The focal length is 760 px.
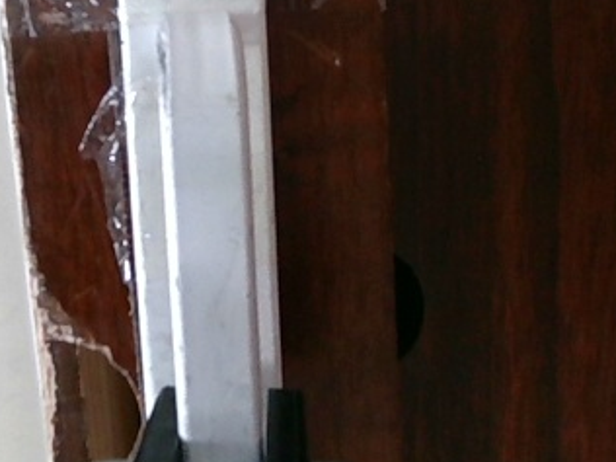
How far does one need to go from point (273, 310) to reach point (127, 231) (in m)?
0.038

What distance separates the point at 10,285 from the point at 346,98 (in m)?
0.126

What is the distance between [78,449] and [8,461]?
5.1 centimetres

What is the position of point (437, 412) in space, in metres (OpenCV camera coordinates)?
(0.040, 0.056, 0.246)

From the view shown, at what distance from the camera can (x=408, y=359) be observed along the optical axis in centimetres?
24.1

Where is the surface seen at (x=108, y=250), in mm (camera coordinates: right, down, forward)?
(-42, 4, 159)

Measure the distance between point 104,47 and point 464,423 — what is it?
16.7 cm

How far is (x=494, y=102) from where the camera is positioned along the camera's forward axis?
229 mm

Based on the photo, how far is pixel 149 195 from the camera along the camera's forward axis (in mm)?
138

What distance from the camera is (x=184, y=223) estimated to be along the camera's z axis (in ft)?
0.410

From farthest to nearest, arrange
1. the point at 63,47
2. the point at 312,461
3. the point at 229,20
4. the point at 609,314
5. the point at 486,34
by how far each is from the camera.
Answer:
the point at 609,314 > the point at 486,34 > the point at 312,461 > the point at 63,47 > the point at 229,20

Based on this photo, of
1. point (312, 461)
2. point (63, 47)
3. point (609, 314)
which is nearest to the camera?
point (63, 47)

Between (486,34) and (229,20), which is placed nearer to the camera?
(229,20)

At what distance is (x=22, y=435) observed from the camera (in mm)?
238

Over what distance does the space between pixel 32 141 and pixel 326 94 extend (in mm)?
61

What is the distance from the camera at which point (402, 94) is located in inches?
8.82

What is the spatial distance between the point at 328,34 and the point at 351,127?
2.0 centimetres

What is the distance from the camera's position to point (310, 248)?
165mm

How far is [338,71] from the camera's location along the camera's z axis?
0.156 metres

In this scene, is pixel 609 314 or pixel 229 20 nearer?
pixel 229 20

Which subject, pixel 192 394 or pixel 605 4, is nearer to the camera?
pixel 192 394

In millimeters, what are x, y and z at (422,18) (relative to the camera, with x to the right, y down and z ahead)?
(34, -63, 220)

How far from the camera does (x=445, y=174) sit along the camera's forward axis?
23.1 cm
